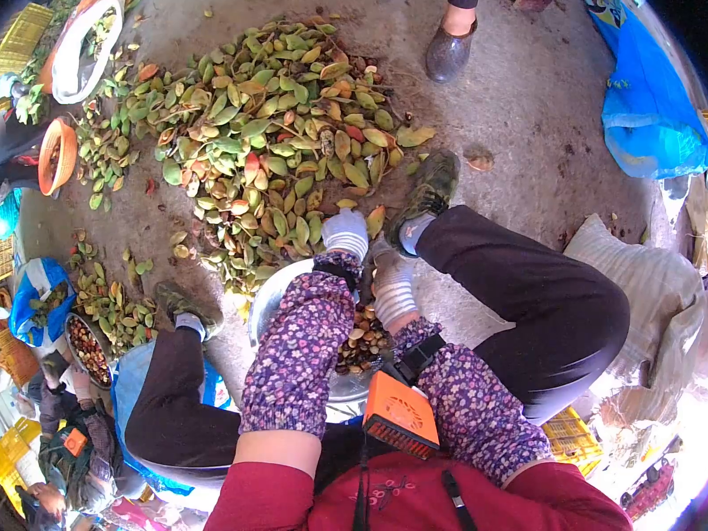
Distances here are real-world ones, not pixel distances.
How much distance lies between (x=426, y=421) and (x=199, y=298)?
648mm

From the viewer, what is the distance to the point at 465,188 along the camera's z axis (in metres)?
0.567

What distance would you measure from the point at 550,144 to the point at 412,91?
0.387 m

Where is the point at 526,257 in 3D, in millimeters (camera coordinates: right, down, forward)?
(234, -14, 314)

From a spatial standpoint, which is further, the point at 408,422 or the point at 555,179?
the point at 555,179

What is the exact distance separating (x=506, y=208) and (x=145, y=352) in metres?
1.040

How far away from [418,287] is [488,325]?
0.756 ft

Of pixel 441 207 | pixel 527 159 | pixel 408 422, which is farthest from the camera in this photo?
pixel 527 159

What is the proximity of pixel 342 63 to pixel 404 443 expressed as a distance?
2.080ft

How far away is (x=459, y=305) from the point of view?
0.635 metres

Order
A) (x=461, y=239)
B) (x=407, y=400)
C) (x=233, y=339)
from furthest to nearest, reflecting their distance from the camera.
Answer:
(x=233, y=339) → (x=461, y=239) → (x=407, y=400)

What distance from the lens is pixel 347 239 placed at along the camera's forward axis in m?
0.465

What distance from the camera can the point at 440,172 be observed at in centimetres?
51.7

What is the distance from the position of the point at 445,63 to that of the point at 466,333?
657mm

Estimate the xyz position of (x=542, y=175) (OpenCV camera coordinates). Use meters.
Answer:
(0.489, -0.236, 0.549)

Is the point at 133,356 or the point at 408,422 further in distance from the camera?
the point at 133,356

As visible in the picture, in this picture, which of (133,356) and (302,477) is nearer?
(302,477)

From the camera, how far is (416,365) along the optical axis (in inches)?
13.66

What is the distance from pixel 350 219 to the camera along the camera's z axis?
493 millimetres

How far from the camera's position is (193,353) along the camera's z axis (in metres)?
0.502

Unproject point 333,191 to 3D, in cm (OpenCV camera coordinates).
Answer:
(-4.3, -16.1, 57.5)

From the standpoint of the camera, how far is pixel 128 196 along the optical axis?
1.966ft

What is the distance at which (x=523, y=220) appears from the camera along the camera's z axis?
0.582m
